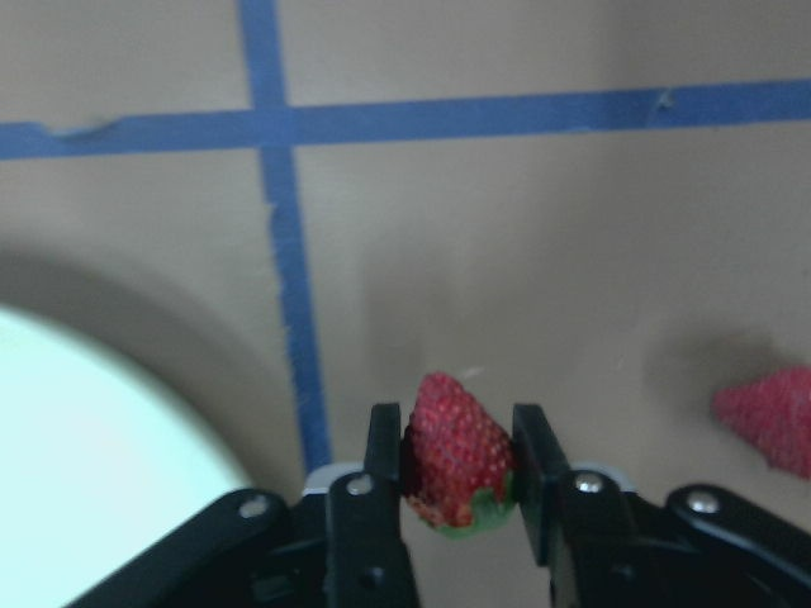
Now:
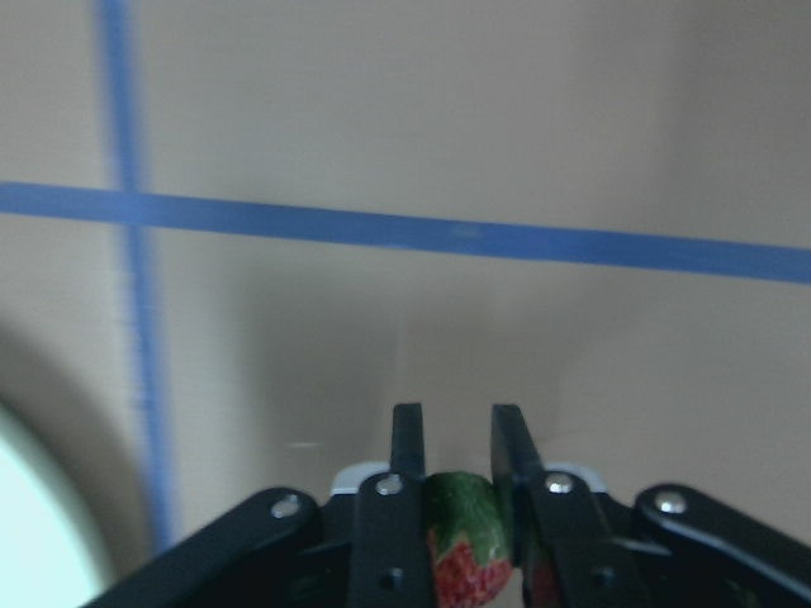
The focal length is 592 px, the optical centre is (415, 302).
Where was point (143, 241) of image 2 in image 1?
[281, 165]
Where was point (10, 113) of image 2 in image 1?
[122, 32]
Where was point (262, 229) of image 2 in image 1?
[415, 137]
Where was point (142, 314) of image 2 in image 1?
[283, 249]
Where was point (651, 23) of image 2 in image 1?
out of view
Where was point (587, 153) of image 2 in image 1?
out of view
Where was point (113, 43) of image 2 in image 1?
out of view
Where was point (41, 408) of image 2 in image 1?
[175, 366]
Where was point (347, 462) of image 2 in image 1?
[516, 391]
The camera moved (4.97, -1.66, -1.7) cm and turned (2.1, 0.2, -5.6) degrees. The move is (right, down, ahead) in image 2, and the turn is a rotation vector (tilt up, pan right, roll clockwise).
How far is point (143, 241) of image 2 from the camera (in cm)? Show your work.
Match in image 1: (281, 165)
Lens distortion: small
With the camera's turn undone = (281, 165) rotated by (-2.1, -0.2, 5.6) degrees = (293, 175)
Parallax in x = 293 − 143 = 150 px
Pixels from centre = 293 − 415 = -122 px
Depth = (focal length × move right − pixels from centre × move ahead) ÷ parallax = (592 × 4.97 − (-122) × (-1.7)) ÷ 150 = (2942.24 − 207.4) ÷ 150 = 2734.84 ÷ 150 = 18.2 cm
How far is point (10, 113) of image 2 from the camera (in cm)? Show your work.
Match in image 1: (122, 32)
Lens distortion: small
With the camera's turn undone = (122, 32) rotated by (-2.1, -0.2, 5.6) degrees = (151, 31)
Parallax in x = 151 − 10 = 141 px
Pixels from centre = 151 − 415 = -264 px
Depth = (focal length × move right − pixels from centre × move ahead) ÷ parallax = (592 × 4.97 − (-264) × (-1.7)) ÷ 141 = (2942.24 − 448.8) ÷ 141 = 2493.44 ÷ 141 = 17.7 cm
